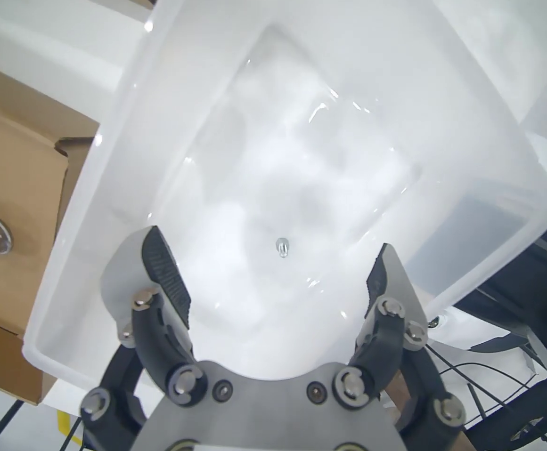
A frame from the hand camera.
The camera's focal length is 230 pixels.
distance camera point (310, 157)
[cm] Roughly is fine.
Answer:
That's 19 cm.
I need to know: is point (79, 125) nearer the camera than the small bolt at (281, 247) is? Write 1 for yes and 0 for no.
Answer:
1
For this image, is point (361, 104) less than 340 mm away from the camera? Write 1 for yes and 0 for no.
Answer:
1
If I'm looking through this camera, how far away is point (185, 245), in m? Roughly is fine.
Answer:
Its depth is about 0.22 m.
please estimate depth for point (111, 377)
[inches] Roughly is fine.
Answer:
Close to 3 in.
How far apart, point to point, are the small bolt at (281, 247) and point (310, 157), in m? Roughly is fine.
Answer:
About 0.09 m apart.
